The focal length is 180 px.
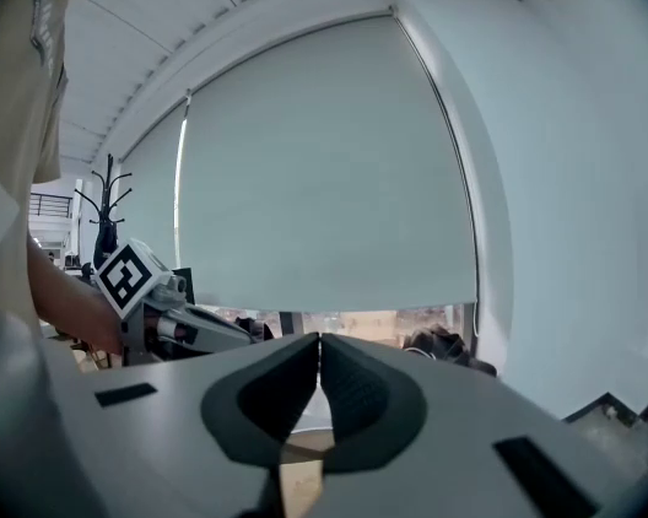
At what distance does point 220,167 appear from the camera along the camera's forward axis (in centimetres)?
95.3

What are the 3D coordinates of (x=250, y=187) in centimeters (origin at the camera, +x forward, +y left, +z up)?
(89.4, 38.8, 37.5)

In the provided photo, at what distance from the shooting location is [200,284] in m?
1.057

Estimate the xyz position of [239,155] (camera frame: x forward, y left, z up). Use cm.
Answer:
(90.6, 48.4, 58.6)

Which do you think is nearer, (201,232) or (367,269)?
(367,269)

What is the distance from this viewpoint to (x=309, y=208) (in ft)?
2.659

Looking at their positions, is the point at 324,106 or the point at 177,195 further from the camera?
the point at 177,195

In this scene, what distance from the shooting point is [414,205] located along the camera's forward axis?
69.1 cm

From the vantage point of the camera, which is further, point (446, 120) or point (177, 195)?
point (177, 195)

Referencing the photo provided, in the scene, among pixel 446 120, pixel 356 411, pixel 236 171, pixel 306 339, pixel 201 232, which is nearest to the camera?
pixel 356 411

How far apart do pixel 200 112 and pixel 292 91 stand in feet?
2.707

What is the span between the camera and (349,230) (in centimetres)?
76.9

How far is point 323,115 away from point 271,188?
0.450 metres

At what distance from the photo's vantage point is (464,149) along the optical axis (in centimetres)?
58.8

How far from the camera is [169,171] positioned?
44.34 inches

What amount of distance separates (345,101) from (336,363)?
3.442 feet

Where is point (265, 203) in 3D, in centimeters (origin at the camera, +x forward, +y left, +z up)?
(87.3, 29.2, 27.6)

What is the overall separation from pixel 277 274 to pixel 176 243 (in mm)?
890

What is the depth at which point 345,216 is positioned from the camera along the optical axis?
2.523 feet

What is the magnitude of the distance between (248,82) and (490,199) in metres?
1.513

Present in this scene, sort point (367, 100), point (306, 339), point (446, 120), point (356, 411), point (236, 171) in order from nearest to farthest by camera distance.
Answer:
point (356, 411)
point (306, 339)
point (446, 120)
point (367, 100)
point (236, 171)

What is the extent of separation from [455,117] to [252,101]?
1.131 metres

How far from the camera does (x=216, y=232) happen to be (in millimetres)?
982
